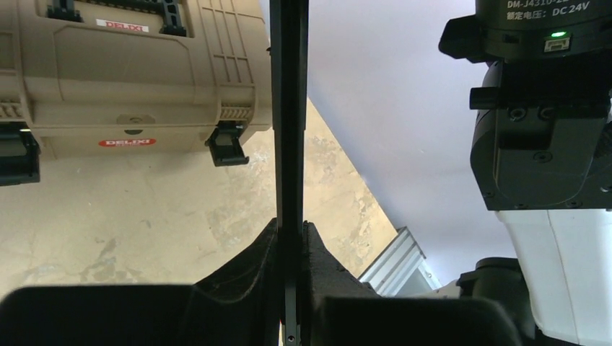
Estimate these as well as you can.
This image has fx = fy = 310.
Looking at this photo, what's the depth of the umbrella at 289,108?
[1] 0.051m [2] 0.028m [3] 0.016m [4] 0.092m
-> [4]
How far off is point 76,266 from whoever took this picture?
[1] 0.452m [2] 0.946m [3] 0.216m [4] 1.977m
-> [1]
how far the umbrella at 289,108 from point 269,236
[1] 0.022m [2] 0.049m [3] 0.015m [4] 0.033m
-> [2]
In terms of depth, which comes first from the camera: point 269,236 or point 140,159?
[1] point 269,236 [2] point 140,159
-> [1]
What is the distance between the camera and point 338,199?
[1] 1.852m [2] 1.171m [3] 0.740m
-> [3]
